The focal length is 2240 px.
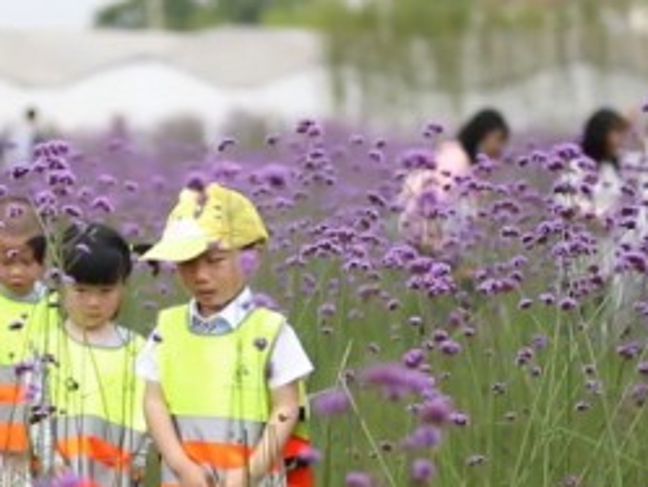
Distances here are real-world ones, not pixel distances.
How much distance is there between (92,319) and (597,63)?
32.9 metres

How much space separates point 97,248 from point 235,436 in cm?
74

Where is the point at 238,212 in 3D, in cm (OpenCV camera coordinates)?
(-19, -7, 497)

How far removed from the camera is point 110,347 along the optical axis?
540cm

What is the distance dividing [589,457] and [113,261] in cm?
128

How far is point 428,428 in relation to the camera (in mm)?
3845

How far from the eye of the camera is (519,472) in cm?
511

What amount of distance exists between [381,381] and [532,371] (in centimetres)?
188

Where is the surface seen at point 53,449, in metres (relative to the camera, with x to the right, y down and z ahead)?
(-0.59, 0.45, 4.90)

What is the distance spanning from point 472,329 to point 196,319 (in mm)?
1211

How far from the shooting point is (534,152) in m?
6.08

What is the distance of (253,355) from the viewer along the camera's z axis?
4803mm

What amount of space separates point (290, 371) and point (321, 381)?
50.8 inches

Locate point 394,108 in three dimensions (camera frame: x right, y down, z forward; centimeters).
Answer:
(122, -238, 3978)

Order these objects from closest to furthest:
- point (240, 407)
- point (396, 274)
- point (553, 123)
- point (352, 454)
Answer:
1. point (240, 407)
2. point (352, 454)
3. point (396, 274)
4. point (553, 123)

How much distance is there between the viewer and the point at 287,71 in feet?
131

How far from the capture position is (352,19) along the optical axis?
41981 mm

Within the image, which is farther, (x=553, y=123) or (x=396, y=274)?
(x=553, y=123)

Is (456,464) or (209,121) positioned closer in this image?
(456,464)

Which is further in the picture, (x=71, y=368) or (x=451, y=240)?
(x=451, y=240)

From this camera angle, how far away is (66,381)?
5.17 metres

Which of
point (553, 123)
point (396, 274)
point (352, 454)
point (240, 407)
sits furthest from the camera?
point (553, 123)

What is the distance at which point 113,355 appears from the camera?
5.38m
